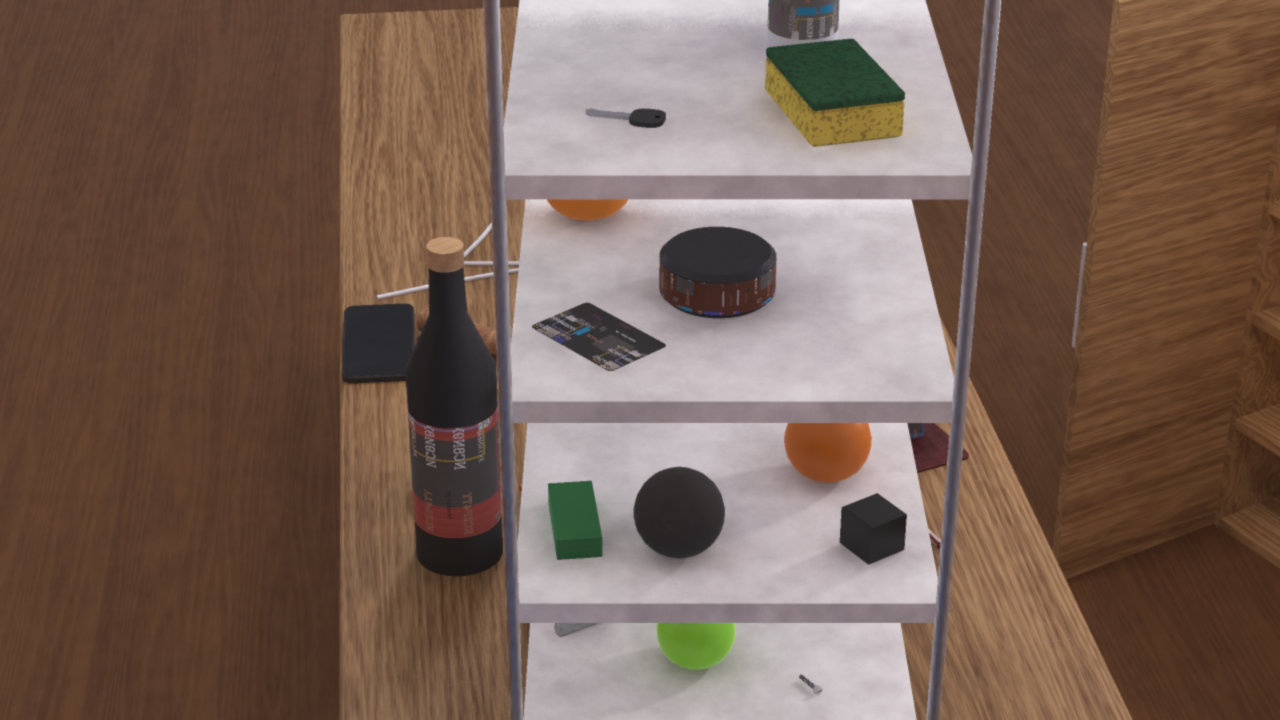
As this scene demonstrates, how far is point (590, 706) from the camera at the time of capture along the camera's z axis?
1.757 meters

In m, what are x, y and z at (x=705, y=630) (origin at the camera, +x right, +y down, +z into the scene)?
(0.051, 0.212, 1.764)

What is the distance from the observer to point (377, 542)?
6.501 ft

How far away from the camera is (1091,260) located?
9.428 feet

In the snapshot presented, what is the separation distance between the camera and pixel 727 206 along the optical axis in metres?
1.765

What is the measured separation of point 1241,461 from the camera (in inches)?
126.40

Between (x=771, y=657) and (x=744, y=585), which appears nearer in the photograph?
(x=744, y=585)

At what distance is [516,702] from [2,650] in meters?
1.571

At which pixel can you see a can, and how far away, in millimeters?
(717, 272), 1594 millimeters

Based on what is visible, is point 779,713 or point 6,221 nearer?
point 779,713

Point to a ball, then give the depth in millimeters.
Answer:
(679, 512), 1600 millimeters

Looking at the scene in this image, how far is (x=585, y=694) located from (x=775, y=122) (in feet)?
1.708

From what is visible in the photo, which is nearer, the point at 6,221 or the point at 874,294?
the point at 874,294

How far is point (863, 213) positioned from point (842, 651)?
35.6cm

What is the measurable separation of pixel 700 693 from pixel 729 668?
4.0cm

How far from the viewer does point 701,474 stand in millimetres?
1625

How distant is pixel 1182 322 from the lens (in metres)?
3.018

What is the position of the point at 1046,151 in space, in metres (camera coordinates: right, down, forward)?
(0.791, -0.406, 4.369)

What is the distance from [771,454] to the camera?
1763 mm
